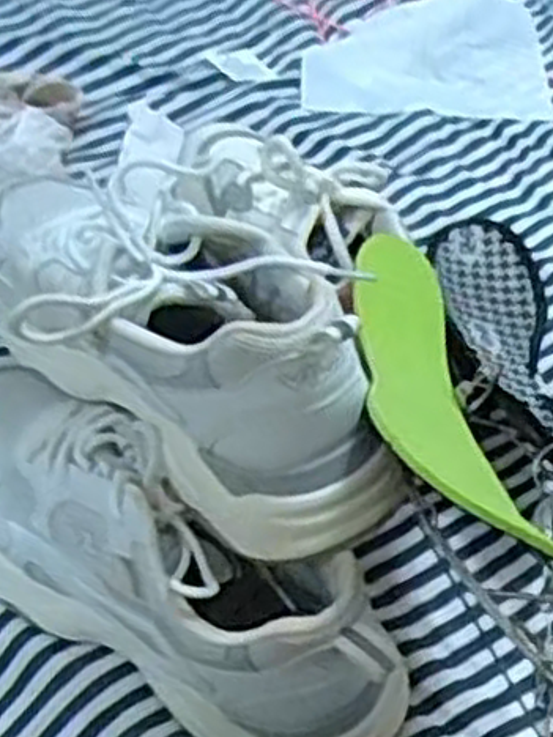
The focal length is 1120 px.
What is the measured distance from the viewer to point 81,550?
0.529 meters

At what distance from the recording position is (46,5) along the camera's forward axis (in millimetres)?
920

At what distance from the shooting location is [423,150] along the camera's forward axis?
0.838 m

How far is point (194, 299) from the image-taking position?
0.496 m

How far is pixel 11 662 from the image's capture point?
0.575m

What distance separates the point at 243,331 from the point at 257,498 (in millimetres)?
77

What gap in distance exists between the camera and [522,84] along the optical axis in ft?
2.890

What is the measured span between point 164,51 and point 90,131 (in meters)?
0.112

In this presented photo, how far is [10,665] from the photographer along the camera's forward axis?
0.575m

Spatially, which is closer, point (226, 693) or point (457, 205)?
point (226, 693)

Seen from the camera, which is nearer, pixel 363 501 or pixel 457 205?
pixel 363 501

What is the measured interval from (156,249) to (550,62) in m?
0.499

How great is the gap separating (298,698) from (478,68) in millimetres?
568

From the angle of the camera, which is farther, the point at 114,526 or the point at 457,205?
the point at 457,205

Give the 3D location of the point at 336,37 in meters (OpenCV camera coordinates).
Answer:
(0.049, -0.262, 0.914)

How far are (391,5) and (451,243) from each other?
0.275m

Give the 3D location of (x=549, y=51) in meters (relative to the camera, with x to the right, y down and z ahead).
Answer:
(0.220, -0.254, 0.908)

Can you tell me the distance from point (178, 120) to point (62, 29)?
140mm

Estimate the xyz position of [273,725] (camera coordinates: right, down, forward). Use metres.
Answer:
(-0.001, 0.161, 0.497)

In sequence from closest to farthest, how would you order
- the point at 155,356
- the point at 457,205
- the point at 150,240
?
the point at 155,356
the point at 150,240
the point at 457,205

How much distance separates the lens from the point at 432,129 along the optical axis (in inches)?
33.50

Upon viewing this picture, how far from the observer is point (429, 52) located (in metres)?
0.885

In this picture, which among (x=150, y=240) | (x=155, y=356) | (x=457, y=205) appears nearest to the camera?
(x=155, y=356)
